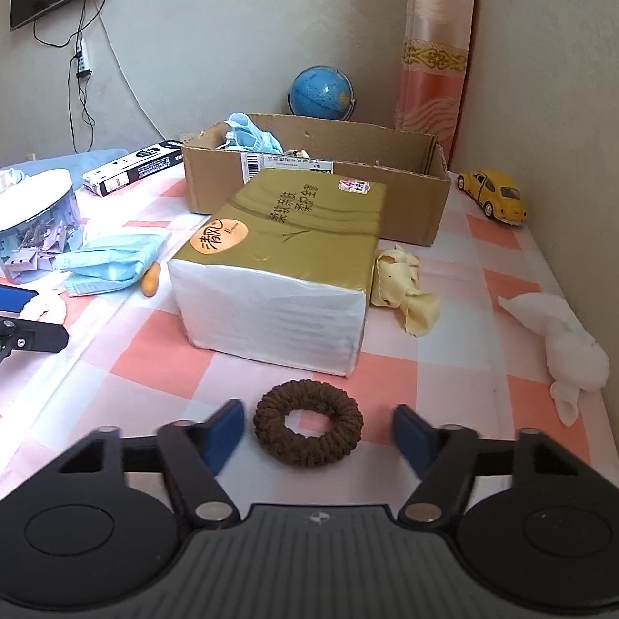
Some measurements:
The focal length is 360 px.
1. will need to grip the brown scrunchie at [290, 448], how wide is it
In mm, please. Digits only.
47
2. Distance, the blue mask at [111, 263] to the beige cloth at [396, 267] in mm? Digits only.
186
3. please estimate depth for the box at [272, 282]
In mm, please. Digits only.
151
